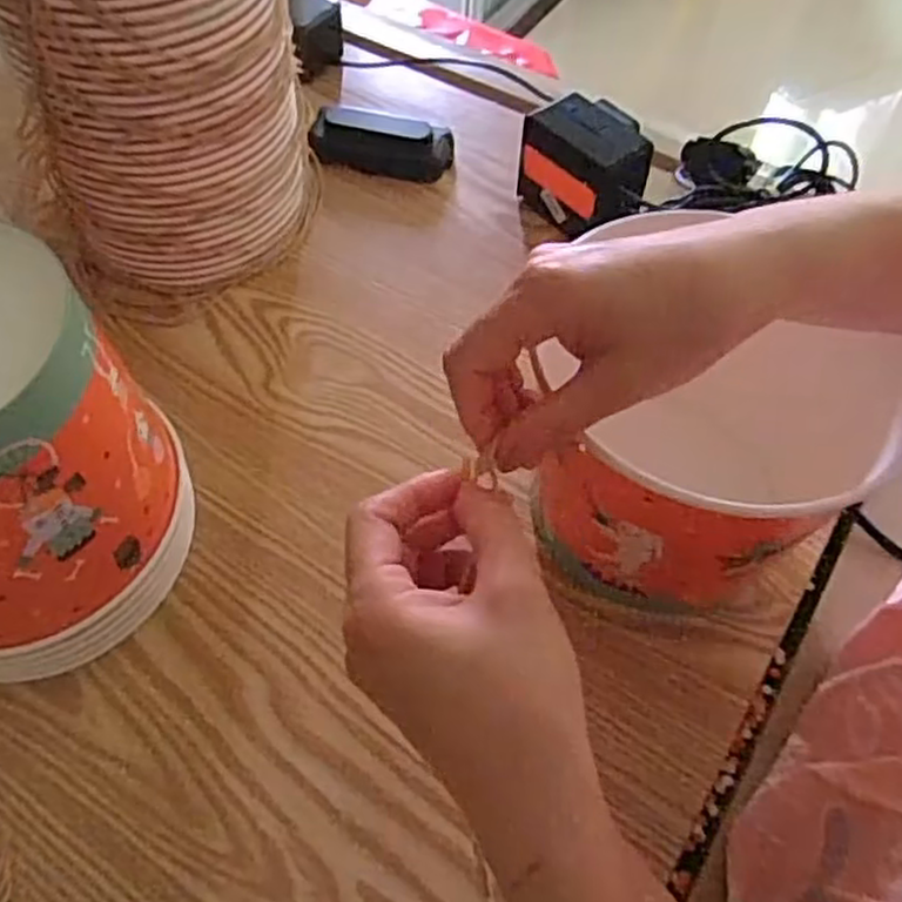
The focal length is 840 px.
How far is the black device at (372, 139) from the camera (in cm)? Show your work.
Endpoints: (309, 130), (454, 159)
Real size ≈ 11.0 cm
Size in pixels = sqrt((454 - 309)^2 + (159 - 130)^2) = 148 px
Distance from the camera = focal length * real size / size in pixels = 840 * 11.0 / 148 = 62.4 cm
